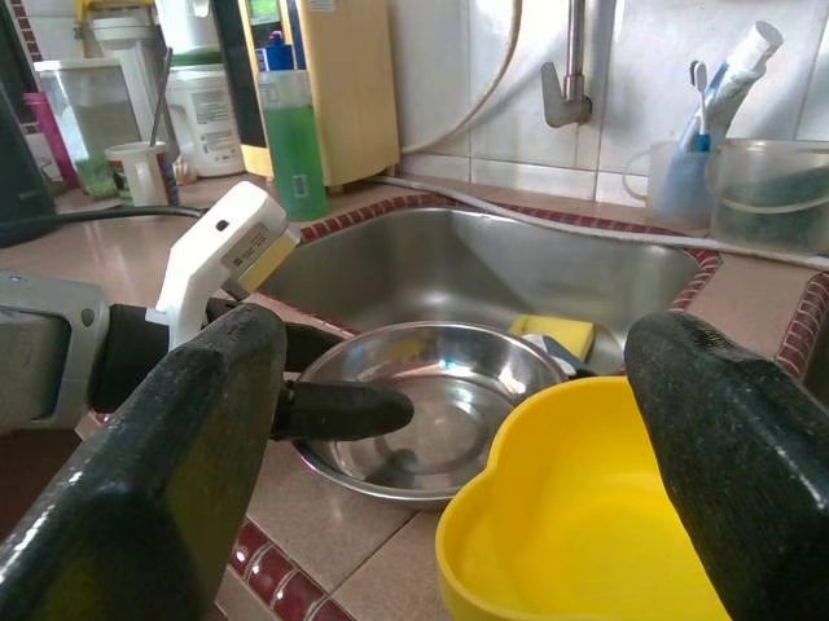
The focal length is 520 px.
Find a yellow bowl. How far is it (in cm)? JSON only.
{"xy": [565, 531], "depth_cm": 19.2}
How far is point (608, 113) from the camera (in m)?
0.610
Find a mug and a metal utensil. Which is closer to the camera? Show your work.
Mug: pixel (143, 168), depth ≈ 67.6 cm
Metal utensil: pixel (464, 374), depth ≈ 32.2 cm
Comparison: 32.2 < 67.6
Closer: metal utensil
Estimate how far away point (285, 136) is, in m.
0.608
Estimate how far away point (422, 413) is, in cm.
30.3
